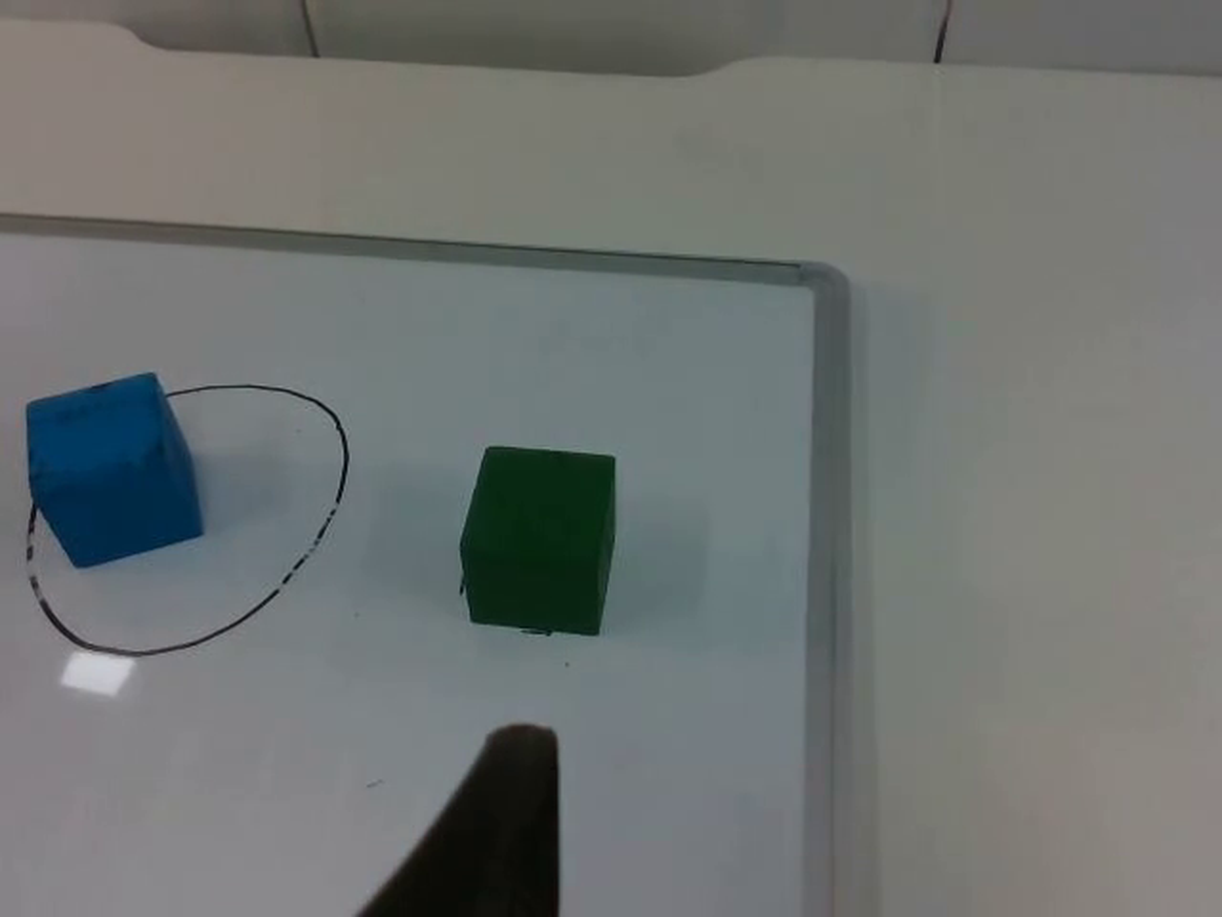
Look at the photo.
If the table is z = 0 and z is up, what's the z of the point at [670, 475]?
Approximately 0.0 inches.
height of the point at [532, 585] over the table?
Approximately 1.3 inches.
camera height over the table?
Approximately 14.0 inches.
